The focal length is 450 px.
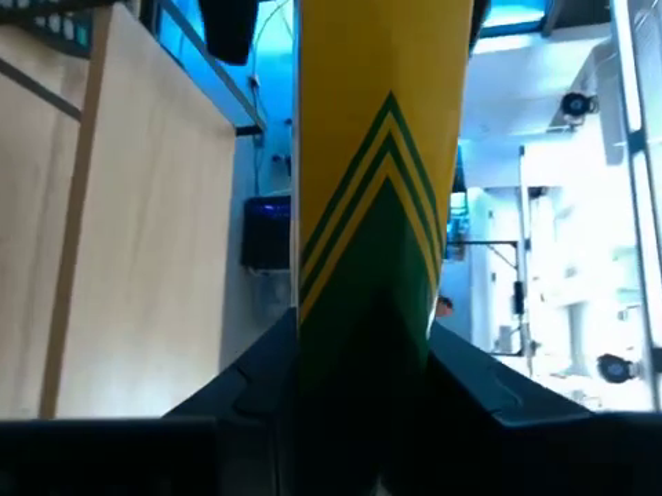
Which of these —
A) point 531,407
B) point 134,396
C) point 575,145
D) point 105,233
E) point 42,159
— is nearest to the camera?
point 531,407

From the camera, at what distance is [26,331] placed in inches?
15.12

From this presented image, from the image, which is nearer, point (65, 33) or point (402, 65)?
point (402, 65)

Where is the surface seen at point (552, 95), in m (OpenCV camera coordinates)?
(1.891, -1.307, 3.916)

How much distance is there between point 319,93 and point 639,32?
3856 millimetres

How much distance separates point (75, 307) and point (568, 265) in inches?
176.00

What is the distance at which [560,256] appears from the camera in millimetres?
4118

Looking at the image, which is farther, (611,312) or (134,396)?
(611,312)

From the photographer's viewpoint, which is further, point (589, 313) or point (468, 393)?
point (589, 313)

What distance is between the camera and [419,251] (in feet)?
0.235

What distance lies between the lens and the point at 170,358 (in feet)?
1.132

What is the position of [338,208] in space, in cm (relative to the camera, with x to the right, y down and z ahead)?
(0.1, -0.6, 6.9)

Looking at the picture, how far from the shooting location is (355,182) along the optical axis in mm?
68

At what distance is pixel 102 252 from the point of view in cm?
27.5

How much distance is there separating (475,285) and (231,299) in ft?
7.989

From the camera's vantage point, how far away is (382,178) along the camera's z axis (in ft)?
0.224

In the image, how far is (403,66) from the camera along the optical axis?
0.065m

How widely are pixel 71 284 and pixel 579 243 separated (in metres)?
4.462

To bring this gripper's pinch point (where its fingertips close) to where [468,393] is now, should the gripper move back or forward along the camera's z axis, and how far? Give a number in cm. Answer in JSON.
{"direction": "back", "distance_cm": 4.3}

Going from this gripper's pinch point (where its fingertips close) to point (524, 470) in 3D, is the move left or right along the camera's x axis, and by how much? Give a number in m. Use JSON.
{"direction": "right", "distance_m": 0.017}

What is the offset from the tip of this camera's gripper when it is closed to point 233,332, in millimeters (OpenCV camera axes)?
(-634, 526, 2756)

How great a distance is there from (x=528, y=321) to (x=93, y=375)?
4.446 meters

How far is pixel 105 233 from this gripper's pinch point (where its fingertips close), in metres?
0.225

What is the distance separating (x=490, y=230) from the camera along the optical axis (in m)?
4.225

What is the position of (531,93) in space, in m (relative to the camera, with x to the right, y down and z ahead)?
(1.711, -1.328, 3.905)

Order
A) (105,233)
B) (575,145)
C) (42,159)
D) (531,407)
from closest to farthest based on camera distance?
(531,407) → (105,233) → (42,159) → (575,145)

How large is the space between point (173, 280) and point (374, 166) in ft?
1.035
